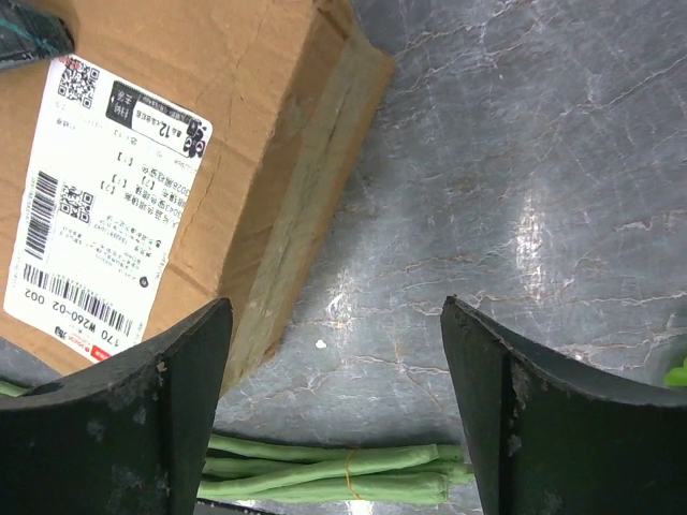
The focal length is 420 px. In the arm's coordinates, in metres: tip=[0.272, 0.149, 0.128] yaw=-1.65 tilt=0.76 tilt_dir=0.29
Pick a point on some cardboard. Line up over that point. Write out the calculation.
Cardboard: pixel (287, 79)
Where the gripper would land: (397, 254)
Offset right in the image ~ -0.018 m
Offset up in the image ~ 0.080 m
Image right, in the arm's axes = (cos(yaw), sin(yaw)) = (cos(-1.65), sin(-1.65)) = (-0.079, -0.997)
Image up, in the arm's axes = (-sin(yaw), cos(yaw)) = (0.997, -0.079)
Move = offset right * image right + offset up * image up = -0.018 * (-0.079, -0.997) + 0.080 * (0.997, -0.079) = (0.081, 0.012) m
New position = tip + move = (0.272, 0.149) + (0.081, 0.012) = (0.353, 0.161) m
Distance to move = sqrt(0.081**2 + 0.012**2) = 0.082 m
Lined up before the move (within 0.02 m)? 0.082 >= 0.02, so no
